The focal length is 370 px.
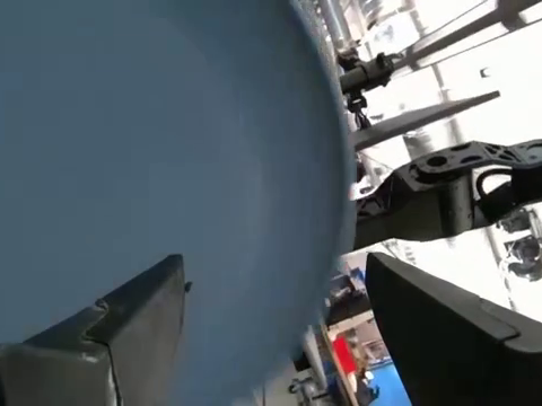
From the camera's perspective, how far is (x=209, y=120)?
0.542 feet

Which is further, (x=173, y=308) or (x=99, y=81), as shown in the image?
(x=99, y=81)

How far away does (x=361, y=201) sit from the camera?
38.2 cm

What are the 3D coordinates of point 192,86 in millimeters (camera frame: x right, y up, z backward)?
(-34, 50, -156)

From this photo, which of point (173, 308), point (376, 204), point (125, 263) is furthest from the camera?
point (376, 204)

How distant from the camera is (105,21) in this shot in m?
0.131

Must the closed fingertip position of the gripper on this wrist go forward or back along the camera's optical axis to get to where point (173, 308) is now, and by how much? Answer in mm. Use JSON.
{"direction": "back", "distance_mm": 21}

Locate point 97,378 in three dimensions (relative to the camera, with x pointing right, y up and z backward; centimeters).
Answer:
(-2.7, -2.7, -5.3)

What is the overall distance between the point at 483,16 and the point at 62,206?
8.831ft

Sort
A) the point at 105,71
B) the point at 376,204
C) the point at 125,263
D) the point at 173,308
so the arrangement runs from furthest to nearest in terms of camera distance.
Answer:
the point at 376,204
the point at 125,263
the point at 105,71
the point at 173,308

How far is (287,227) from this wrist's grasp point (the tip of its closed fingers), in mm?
80

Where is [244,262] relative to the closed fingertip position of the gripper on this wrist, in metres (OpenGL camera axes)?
(-0.016, -0.011, -0.084)

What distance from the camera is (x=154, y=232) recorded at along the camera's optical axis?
17.8cm

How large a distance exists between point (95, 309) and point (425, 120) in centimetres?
91.4

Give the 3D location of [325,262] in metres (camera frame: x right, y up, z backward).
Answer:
(0.027, -0.030, -0.187)

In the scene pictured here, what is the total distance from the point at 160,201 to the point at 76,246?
4.5 cm

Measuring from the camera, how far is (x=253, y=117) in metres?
0.168

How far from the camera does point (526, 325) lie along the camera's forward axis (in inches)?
2.62

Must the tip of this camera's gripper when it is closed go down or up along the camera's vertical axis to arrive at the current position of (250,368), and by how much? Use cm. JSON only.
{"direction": "down", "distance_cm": 6.5}

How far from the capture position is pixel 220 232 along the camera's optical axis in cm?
18.8

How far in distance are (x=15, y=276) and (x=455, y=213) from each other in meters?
0.361

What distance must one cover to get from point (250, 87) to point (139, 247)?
0.094m

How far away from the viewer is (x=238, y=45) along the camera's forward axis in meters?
0.149

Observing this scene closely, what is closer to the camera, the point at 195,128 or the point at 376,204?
the point at 195,128

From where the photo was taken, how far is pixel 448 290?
81 millimetres
